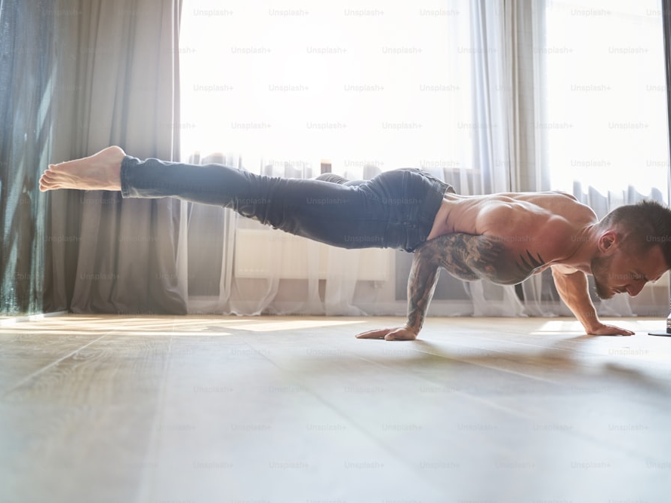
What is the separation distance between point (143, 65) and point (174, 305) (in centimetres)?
148

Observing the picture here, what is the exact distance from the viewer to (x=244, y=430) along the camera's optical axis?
1.93ft

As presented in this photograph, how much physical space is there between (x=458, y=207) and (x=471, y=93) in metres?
2.38

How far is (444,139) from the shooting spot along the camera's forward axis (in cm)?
379

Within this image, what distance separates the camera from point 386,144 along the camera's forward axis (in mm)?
3664

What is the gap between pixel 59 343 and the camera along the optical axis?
1447 millimetres

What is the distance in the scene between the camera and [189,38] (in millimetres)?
3506

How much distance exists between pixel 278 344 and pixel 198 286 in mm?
1977

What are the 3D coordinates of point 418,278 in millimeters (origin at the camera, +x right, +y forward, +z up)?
(258, 1741, -85)

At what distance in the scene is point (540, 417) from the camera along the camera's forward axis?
676mm

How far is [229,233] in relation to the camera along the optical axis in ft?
11.1

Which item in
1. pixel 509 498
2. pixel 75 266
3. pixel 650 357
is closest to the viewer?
pixel 509 498

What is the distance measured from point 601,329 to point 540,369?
1.08 meters

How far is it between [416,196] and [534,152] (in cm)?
244

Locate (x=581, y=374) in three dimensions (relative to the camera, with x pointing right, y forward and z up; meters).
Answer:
(0.45, 1.04, -0.23)

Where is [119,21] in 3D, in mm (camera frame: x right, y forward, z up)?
(-1331, 3417, 1419)

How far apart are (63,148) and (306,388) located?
2.98 meters

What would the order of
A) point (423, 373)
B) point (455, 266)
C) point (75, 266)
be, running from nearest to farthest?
point (423, 373), point (455, 266), point (75, 266)

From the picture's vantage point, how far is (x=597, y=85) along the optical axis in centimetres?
405

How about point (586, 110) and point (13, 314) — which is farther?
point (586, 110)

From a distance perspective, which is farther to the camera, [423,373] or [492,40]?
[492,40]

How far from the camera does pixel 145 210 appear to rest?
10.9 ft

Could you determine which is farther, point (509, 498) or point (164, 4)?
point (164, 4)
